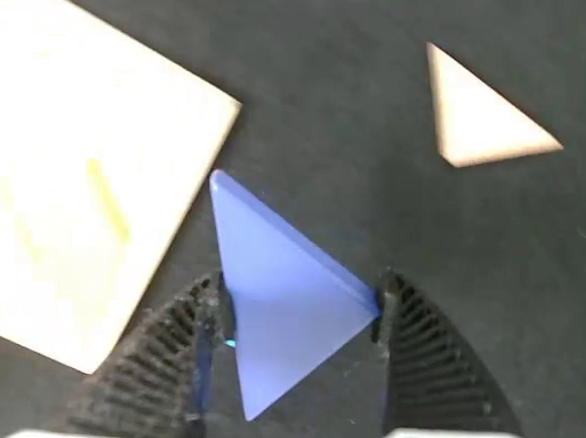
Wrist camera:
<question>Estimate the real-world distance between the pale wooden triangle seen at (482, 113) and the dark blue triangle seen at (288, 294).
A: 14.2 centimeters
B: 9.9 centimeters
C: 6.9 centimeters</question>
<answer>B</answer>
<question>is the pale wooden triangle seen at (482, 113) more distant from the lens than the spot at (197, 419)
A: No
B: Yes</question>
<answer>B</answer>
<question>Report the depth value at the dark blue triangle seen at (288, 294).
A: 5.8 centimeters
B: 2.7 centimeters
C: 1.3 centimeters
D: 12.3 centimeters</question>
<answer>D</answer>
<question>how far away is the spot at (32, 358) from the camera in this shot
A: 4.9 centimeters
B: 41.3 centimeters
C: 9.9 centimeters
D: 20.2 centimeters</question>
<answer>D</answer>
